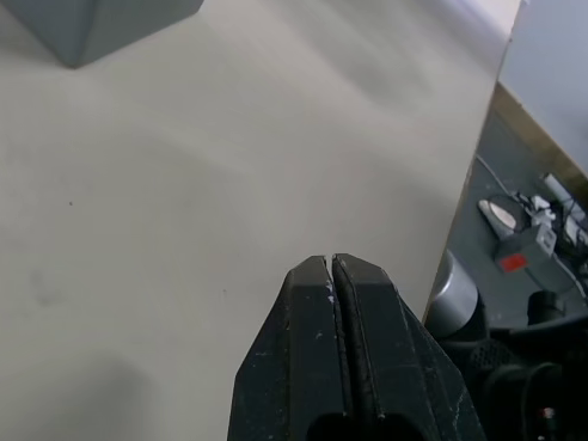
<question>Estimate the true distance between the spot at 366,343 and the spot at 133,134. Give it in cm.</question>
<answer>12.3 cm</answer>
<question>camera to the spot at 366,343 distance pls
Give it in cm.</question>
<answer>6.5 cm</answer>
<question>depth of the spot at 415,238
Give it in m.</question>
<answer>0.220 m</answer>
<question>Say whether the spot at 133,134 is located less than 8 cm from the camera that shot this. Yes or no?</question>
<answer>no</answer>
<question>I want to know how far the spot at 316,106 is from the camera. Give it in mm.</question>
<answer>226 mm</answer>
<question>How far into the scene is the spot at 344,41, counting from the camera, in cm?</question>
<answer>27.2 cm</answer>
